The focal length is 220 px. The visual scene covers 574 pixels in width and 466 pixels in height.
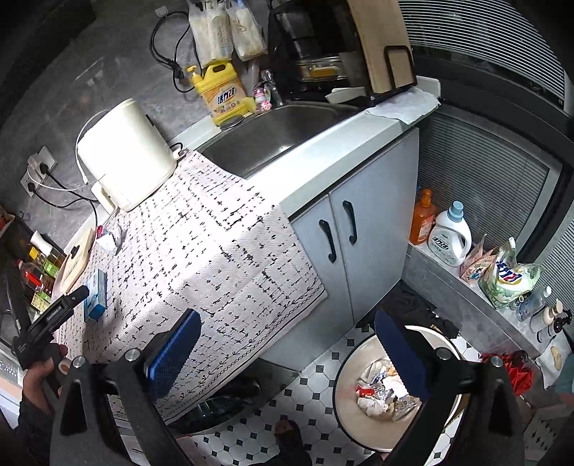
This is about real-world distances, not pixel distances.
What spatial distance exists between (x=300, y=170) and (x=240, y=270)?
174mm

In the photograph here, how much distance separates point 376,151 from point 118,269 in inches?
21.87

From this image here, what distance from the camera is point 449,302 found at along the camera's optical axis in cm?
74.7

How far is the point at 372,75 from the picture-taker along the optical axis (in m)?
0.318

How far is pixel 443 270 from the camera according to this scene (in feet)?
2.249

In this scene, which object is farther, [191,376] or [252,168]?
[252,168]

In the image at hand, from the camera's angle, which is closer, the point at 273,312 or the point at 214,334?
the point at 214,334

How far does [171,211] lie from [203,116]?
0.471 metres

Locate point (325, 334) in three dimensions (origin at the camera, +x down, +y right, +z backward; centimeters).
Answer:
(33.0, 14.5, -76.2)

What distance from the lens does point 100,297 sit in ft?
0.940

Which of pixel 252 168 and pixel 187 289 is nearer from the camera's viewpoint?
pixel 187 289

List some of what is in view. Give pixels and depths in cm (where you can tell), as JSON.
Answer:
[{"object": "black-and-white tiled floor", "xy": [316, 369], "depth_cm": 95.0}, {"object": "power socket", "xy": [34, 165]}, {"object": "steel sink", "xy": [273, 133], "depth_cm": 63.2}, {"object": "tabletop", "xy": [341, 129], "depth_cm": 36.7}]

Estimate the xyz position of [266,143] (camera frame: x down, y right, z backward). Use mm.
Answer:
(-323, -63, -647)

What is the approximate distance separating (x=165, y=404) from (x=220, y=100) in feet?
2.841

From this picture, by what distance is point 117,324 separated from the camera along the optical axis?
0.835 ft

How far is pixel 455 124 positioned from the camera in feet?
1.361

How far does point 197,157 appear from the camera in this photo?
48.3 cm

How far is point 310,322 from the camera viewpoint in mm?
604
